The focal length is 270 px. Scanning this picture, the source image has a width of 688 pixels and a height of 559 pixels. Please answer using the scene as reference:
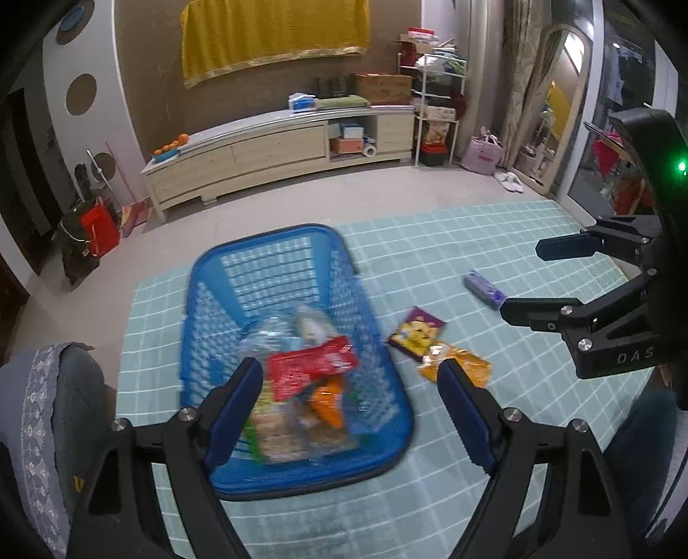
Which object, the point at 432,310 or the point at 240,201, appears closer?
the point at 432,310

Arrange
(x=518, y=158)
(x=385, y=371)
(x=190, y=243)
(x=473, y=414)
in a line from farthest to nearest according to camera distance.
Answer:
(x=518, y=158), (x=190, y=243), (x=385, y=371), (x=473, y=414)

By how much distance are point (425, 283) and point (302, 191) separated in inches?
47.94

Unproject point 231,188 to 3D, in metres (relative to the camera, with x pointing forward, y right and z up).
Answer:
(1.394, -0.699, 0.604)

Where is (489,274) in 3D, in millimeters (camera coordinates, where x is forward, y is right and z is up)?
(424, 252, 26)

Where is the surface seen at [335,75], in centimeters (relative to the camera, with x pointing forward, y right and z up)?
(134.1, -8.4, 142.8)

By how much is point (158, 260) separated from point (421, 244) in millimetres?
1308

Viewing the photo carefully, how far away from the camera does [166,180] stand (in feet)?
3.83

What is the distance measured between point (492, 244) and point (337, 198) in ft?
3.43

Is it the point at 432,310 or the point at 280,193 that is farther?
the point at 280,193

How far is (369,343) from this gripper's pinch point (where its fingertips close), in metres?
0.09

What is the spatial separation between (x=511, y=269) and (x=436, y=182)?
4.238 ft

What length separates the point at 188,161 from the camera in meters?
1.15

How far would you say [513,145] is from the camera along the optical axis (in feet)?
5.20

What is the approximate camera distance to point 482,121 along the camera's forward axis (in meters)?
1.46

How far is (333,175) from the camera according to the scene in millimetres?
1550

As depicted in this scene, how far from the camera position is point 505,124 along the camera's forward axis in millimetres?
1466

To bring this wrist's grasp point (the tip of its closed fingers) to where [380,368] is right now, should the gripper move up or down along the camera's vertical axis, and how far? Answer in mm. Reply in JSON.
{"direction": "down", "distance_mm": 27}

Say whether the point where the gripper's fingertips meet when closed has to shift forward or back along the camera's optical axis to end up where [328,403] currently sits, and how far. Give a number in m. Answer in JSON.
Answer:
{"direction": "forward", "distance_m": 0.086}

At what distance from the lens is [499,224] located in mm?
523

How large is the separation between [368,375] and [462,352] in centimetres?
16.0

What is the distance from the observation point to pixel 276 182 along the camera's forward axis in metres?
1.52

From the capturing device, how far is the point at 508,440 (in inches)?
2.42

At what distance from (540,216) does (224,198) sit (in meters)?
1.61

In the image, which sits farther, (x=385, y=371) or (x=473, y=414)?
(x=385, y=371)

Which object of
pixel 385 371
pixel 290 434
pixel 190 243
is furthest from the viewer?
pixel 190 243

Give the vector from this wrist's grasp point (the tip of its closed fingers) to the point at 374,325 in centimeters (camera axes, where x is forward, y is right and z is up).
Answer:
(8.9, 2.3, 0.4)
